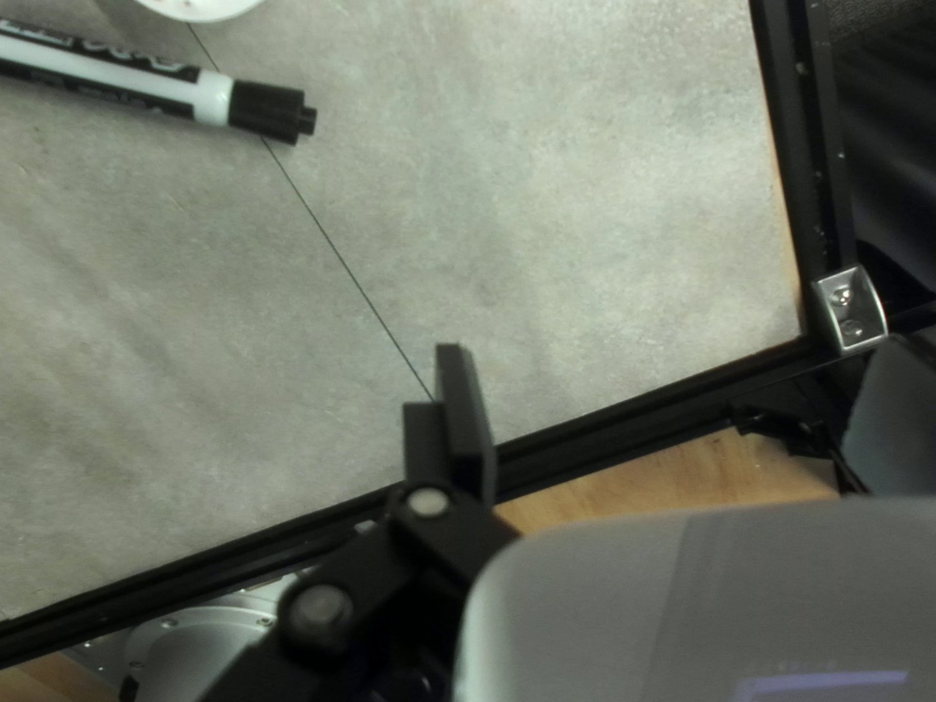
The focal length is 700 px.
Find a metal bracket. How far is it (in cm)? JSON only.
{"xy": [845, 293], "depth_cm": 28.3}
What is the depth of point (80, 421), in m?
0.307
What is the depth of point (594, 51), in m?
0.228
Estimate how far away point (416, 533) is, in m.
0.100
